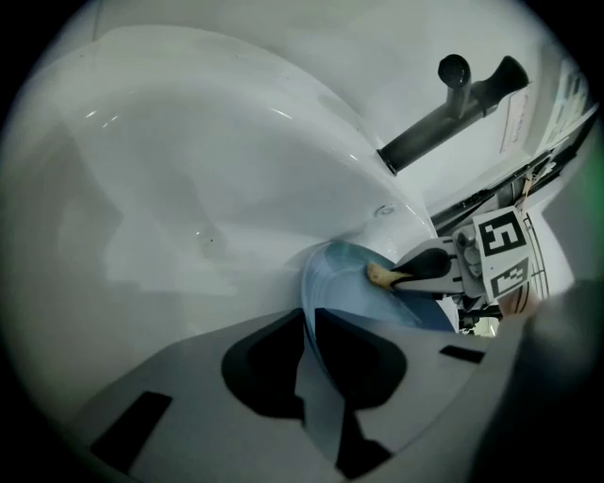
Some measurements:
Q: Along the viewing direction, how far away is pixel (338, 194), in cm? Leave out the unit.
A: 13.2
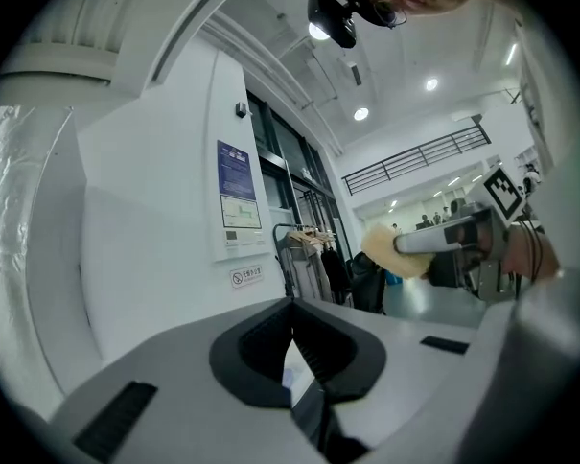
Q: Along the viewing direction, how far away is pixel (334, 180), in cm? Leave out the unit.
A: 396.3
